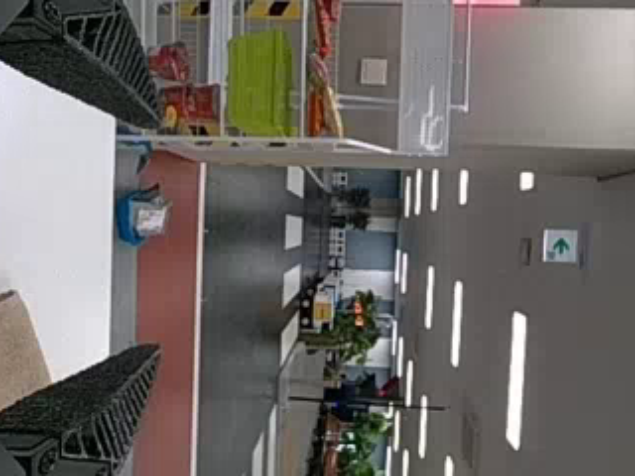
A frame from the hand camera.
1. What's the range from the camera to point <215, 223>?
355.7 centimeters
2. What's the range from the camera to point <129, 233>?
205.0 centimeters
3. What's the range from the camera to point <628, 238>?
245.2 centimeters
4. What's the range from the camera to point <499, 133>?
203.1 centimeters
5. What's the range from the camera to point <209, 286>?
347.9 centimeters
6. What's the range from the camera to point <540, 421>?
352.7 centimeters
